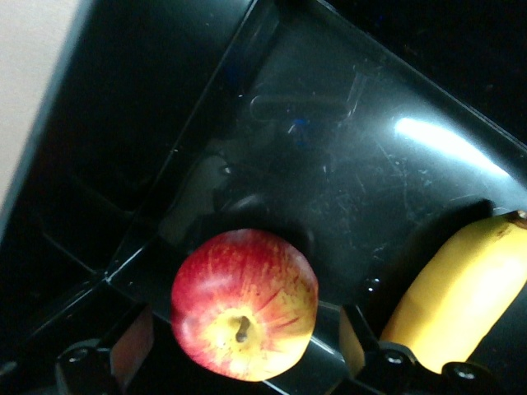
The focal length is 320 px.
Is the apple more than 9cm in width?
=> No
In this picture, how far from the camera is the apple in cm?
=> 13.4cm
